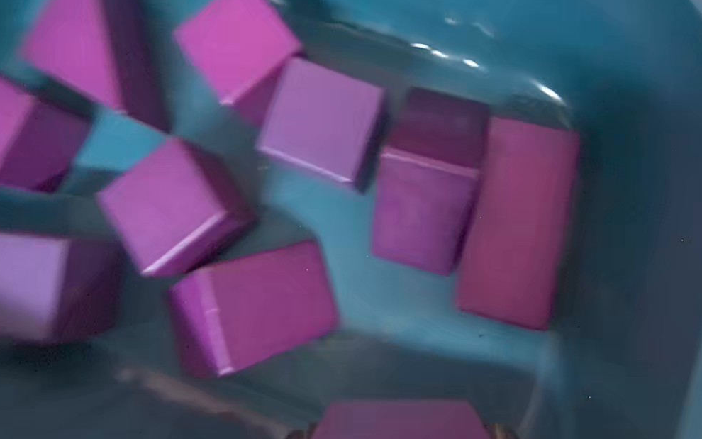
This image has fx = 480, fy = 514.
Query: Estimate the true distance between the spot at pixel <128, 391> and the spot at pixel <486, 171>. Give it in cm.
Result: 13.4
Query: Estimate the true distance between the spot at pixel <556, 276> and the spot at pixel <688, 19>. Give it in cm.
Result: 7.4
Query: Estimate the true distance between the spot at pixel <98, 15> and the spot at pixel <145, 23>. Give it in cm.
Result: 2.6
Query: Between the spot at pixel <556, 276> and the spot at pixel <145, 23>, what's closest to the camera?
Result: spot at pixel <556, 276>
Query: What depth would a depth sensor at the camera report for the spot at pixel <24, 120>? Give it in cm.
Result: 16.0
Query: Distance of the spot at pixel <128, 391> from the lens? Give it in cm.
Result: 16.8
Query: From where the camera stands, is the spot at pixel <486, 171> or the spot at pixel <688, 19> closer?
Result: spot at pixel <688, 19>
